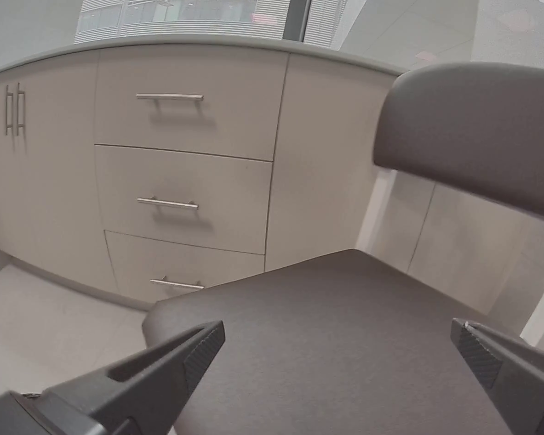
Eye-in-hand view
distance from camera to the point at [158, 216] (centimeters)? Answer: Around 57.1 centimetres
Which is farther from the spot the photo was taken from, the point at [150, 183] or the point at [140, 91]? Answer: The point at [150, 183]
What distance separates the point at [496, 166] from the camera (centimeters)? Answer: Around 21.4 centimetres
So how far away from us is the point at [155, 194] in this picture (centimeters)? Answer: Around 54.8 centimetres
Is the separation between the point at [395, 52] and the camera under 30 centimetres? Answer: No
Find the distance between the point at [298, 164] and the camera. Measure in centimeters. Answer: Around 48.6 centimetres
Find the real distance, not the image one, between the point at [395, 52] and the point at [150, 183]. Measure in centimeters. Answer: Around 96.8 centimetres
